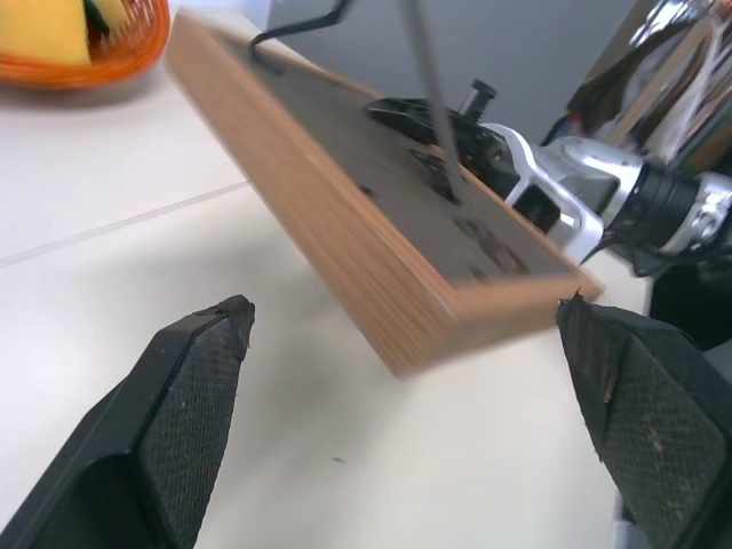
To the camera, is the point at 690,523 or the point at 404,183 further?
the point at 404,183

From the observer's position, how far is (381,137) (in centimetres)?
20.8

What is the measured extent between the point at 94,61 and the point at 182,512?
43.8 cm

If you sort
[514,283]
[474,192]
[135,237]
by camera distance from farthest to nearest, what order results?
[135,237], [474,192], [514,283]

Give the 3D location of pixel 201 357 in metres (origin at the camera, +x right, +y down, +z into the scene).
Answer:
(-0.028, 0.014, 0.076)

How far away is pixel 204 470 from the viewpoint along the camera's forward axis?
7.5 cm

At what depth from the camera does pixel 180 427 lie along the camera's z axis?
2.62 inches

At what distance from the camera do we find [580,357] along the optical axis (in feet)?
0.30

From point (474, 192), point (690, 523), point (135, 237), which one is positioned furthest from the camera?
point (135, 237)

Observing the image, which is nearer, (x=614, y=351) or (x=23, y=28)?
(x=614, y=351)

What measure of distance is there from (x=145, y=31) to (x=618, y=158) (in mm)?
415

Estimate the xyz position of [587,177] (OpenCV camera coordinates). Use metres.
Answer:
(0.156, -0.070, 0.316)

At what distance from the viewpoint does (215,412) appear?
3.20 inches

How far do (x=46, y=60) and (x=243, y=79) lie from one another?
292mm

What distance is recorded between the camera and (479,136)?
25.5cm

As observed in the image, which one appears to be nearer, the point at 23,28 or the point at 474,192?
the point at 474,192

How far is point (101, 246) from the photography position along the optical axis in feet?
0.93

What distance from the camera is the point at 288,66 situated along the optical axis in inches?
8.26

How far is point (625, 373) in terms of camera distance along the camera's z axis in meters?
0.07

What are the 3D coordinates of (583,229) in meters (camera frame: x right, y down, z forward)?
(0.107, -0.024, 0.222)

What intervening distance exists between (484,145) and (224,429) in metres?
0.22

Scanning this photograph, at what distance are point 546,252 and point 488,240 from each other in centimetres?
5.1

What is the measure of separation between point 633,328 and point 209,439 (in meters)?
0.07
